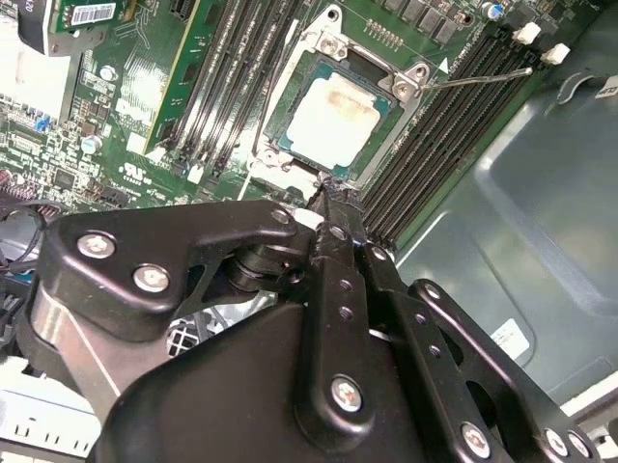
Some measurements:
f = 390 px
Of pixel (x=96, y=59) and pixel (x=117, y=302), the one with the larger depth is pixel (x=96, y=59).
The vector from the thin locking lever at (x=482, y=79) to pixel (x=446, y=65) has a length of twenty-one millimetres.
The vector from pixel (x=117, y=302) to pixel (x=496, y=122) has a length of two hundred twenty-six millimetres.
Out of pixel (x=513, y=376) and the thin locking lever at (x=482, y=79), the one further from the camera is the thin locking lever at (x=482, y=79).
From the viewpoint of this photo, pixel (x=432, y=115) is two hundred nineteen millimetres away.
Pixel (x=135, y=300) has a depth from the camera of sixty-four millimetres.
